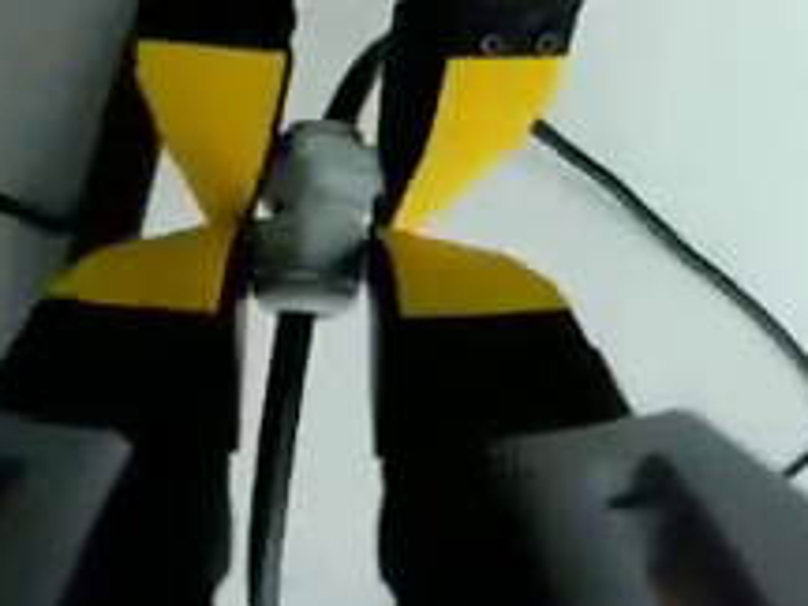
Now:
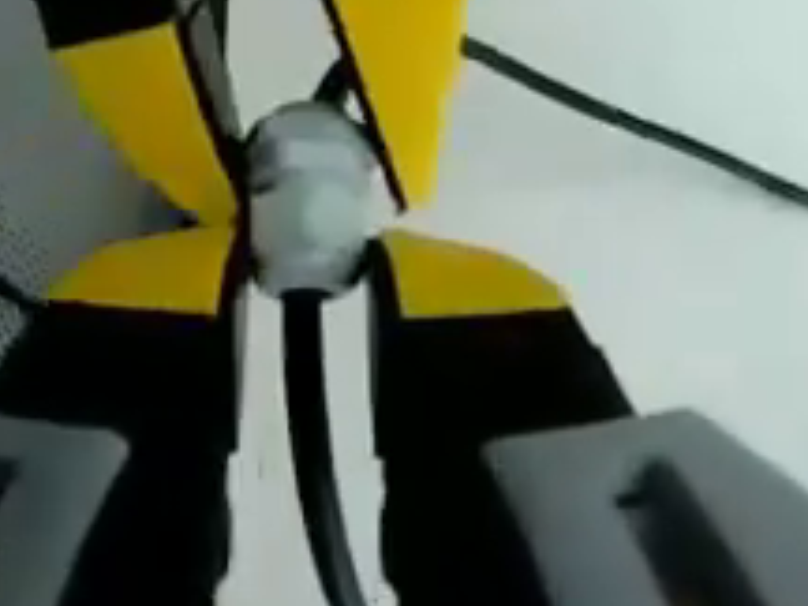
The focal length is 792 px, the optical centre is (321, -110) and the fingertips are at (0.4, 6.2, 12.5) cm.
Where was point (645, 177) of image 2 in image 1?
[539, 178]
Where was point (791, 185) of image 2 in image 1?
[666, 228]
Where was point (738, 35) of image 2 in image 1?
[672, 75]
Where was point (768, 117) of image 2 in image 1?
[672, 170]
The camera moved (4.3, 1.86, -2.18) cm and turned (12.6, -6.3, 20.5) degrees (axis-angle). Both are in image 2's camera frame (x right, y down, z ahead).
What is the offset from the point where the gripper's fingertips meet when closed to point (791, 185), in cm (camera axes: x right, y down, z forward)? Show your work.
Same point in image 1: (666, 228)
Lens distortion: large, but it has little effect on this depth
Corrected for the turn = (666, 228) rotated by (-12.6, 6.3, -20.5) degrees = (974, 292)
Parallax in x = 974 − 791 = 183 px
Pixels from centre = 974 − 321 = 653 px
Depth = (focal length × move right − pixels from centre × move ahead) / parallax = (792 × 4.3 − 653 × (-2.18)) / 183 = (3405.6 − (-1423.54)) / 183 = 4829.14 / 183 = 26.4 cm
Right of the camera ≈ 19.1 cm
Down from the camera ≈ 12.0 cm
Offset = (right, down, depth) − fingertips = (19.1, 12.0, 26.4) − (0.4, 6.2, 12.5) = (18.7, 5.8, 13.9) cm
Between the fingers? no
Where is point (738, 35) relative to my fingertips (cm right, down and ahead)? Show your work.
Same point in image 1: (672, 75)
Lens distortion: large, but it has little effect on this depth
Corrected for the turn = (672, 75) rotated by (-12.6, 6.3, -20.5) degrees = (890, 112)
Parallax in x = 890 − 738 = 152 px
Pixels from centre = 890 − 321 = 569 px
Depth = (focal length × move right − pixels from centre × move ahead) / parallax = (792 × 4.3 − 569 × (-2.18)) / 152 = (3405.6 − (-1240.42)) / 152 = 4646.02 / 152 = 30.6 cm
Right of the camera ≈ 18.2 cm
Down from the camera ≈ 6.3 cm
Offset = (right, down, depth) − fingertips = (18.2, 6.3, 30.6) − (0.4, 6.2, 12.5) = (17.8, 0.1, 18.1) cm
Between the fingers? no
